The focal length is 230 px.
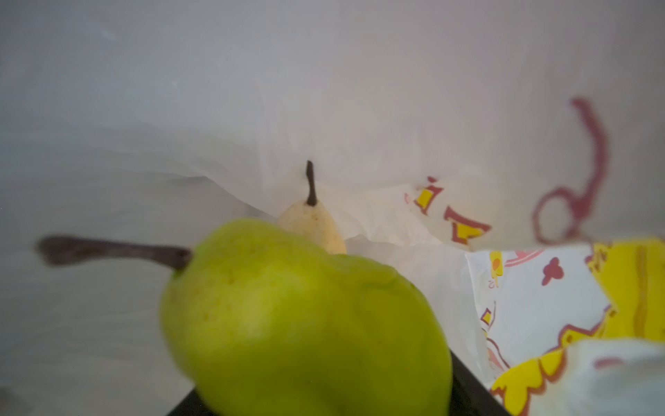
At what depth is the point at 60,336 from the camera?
10.6 cm

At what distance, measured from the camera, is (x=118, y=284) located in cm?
12.2

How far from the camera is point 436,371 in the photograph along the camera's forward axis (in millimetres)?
63

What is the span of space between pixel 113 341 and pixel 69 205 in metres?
0.068

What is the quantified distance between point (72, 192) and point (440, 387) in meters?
0.181

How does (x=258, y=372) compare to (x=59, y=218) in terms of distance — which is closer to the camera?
(x=258, y=372)

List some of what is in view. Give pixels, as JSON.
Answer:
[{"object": "smooth green pear", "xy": [306, 317]}, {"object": "speckled cream pear", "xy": [313, 226]}]

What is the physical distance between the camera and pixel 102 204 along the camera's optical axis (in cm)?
12.5

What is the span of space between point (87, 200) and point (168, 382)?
10.1 cm

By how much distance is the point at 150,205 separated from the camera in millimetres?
139

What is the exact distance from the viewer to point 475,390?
66 mm

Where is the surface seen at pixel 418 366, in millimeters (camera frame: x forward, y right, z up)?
(61, 22, -38)

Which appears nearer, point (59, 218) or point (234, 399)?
point (234, 399)

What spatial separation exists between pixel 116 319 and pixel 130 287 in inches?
0.57

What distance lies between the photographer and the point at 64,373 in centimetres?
10.5

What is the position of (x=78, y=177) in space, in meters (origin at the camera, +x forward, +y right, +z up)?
(0.122, -0.135, 0.017)

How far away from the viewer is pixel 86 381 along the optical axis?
10.8 cm
